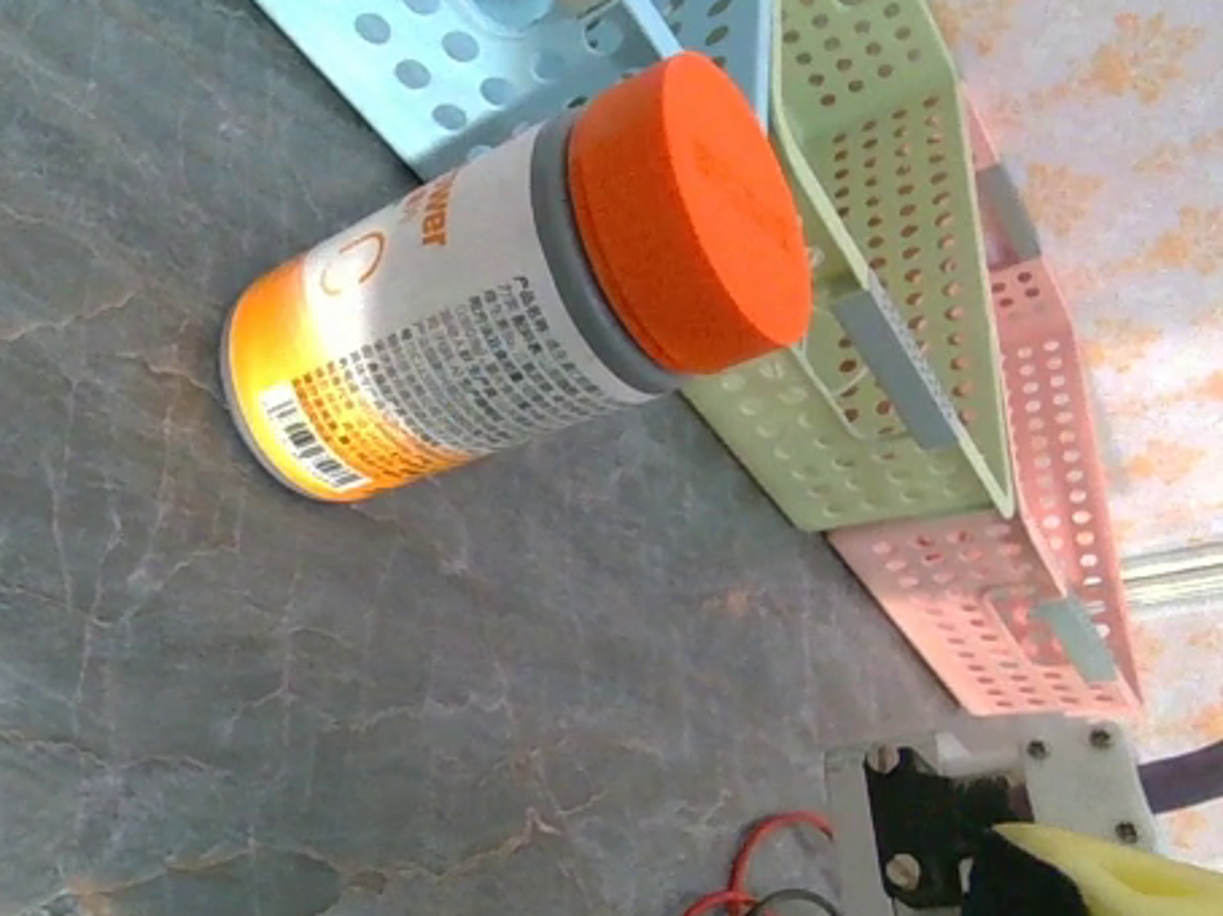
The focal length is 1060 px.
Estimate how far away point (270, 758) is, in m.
0.208
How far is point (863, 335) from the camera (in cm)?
32.5
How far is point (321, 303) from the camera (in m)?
0.201
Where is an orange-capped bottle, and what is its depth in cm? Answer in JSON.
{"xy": [523, 286], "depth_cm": 17.3}
